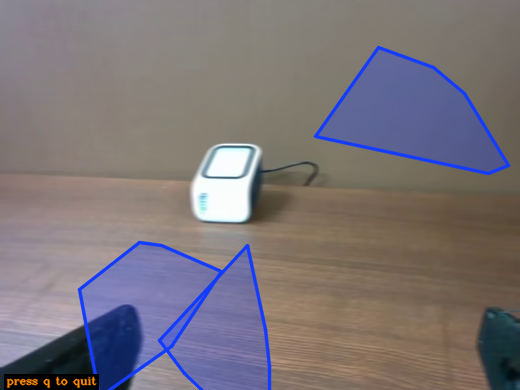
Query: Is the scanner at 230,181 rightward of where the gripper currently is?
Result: No
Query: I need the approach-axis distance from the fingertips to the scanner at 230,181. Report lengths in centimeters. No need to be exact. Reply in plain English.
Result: About 40 centimeters along the axis.
